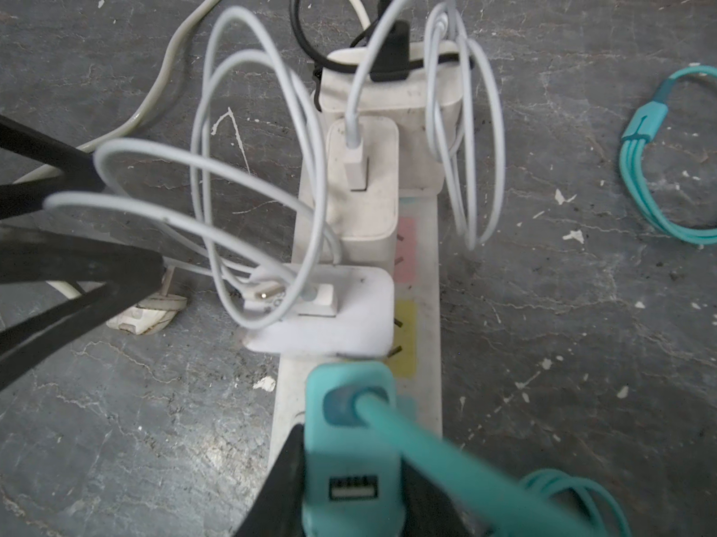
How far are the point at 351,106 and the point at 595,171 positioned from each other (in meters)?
0.18

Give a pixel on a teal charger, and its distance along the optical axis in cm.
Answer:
[349,419], 7.9 cm

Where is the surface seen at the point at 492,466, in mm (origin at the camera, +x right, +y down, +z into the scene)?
(67, 93, 151)

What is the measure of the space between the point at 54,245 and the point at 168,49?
0.816 feet

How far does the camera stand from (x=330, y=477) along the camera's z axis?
7.1 centimetres

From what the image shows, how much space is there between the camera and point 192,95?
242 mm

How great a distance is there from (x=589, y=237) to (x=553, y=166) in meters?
0.05

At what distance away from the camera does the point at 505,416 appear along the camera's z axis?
0.514ft

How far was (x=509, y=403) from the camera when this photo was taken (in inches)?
6.22

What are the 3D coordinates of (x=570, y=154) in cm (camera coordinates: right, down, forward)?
(13.4, -6.8, 19.2)

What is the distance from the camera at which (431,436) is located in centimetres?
6.1

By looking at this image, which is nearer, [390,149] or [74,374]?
[390,149]

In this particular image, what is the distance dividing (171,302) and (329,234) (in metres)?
0.13

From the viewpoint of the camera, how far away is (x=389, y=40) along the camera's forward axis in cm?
10.5

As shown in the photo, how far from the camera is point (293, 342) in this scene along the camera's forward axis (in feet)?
0.32

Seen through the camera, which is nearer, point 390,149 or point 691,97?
point 390,149

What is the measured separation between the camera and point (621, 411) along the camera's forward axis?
152 millimetres
